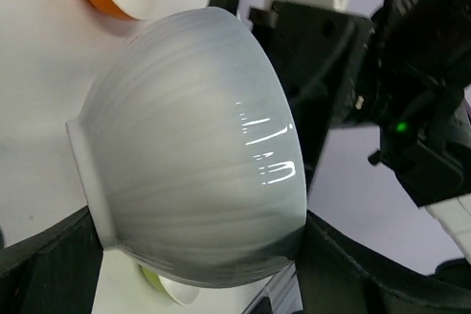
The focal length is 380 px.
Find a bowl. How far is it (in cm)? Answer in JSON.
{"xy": [190, 147], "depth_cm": 11.1}
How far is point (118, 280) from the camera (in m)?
0.434
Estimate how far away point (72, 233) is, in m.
0.111
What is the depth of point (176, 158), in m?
0.112
